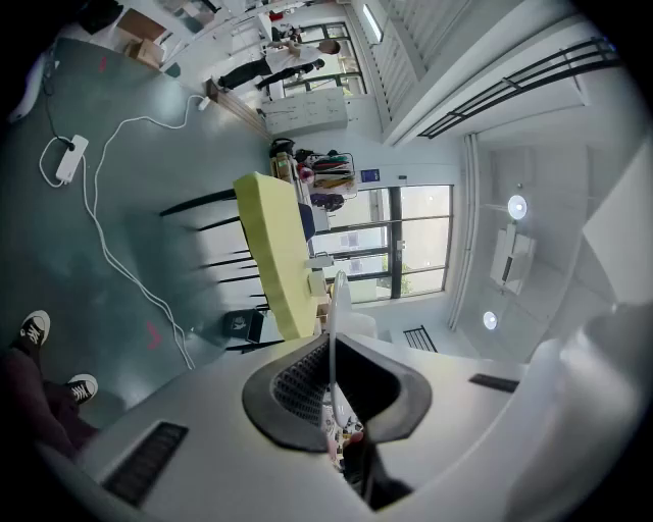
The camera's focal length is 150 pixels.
Prompt: Of the two, the table seen at (270, 245) and the spot at pixel (213, 273), which is closest to the camera? Reply in plain English.
Response: The table seen at (270, 245), I think.

Prompt: I'd like the distance from the camera to the spot at pixel (335, 214). Reply in plain English.
Response: It's roughly 162.5 inches from the lens.

Prompt: How much is the distance from the spot at pixel (216, 196) to the table seen at (270, 245)? Reply in plain English.
Response: Looks like 15.8 inches.

